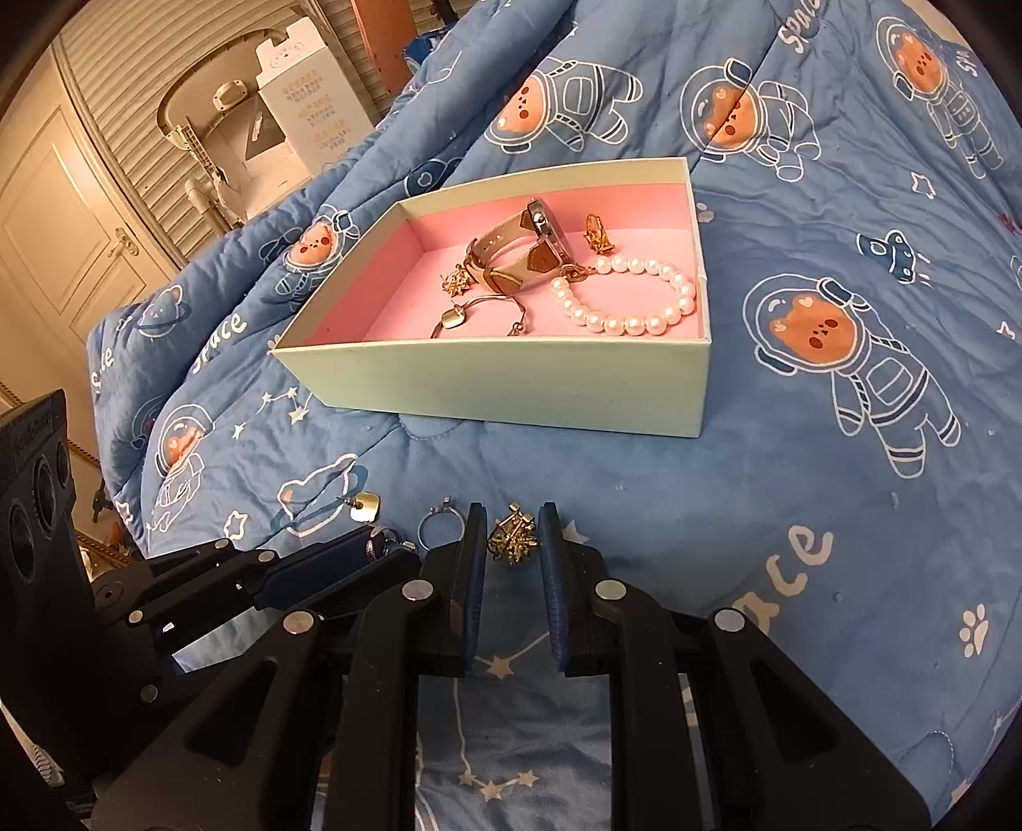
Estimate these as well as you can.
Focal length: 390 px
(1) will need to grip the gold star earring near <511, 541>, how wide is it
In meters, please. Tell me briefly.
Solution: About 0.015 metres across.
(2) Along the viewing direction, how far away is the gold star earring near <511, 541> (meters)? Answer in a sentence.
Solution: I'd say 0.128 metres.
